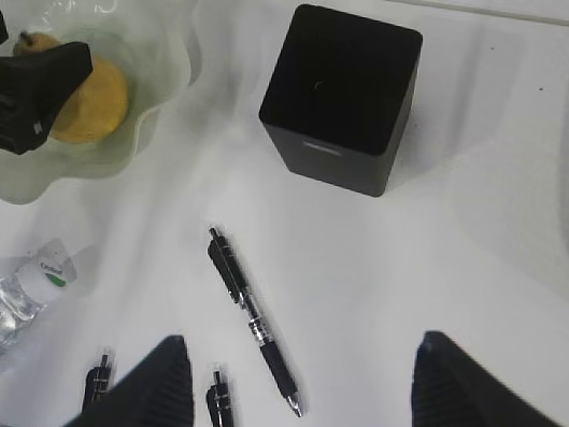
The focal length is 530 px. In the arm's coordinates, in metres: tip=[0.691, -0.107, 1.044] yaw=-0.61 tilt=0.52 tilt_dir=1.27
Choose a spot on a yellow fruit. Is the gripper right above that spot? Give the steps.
Yellow fruit: at (91, 113)
Spot straight below the gripper: (354, 296)
Offset right in the image ~ -0.184 m
Offset up in the image ~ 0.132 m
Image right, in the arm's axes = (cos(yaw), sin(yaw)) = (cos(-0.61), sin(-0.61)) = (0.820, -0.573)
Image up, in the arm's axes = (-sin(yaw), cos(yaw)) = (0.573, 0.820)
Move = offset right * image right + offset up * image up = -0.184 * (0.820, -0.573) + 0.132 * (0.573, 0.820) = (-0.075, 0.214) m
Goal = tip + move = (0.691, -0.107) + (-0.075, 0.214) = (0.616, 0.107) m
Distance to move = sqrt((-0.075)**2 + 0.214**2) = 0.227 m
Lined up (within 0.02 m)? 0.227 >= 0.02, so no
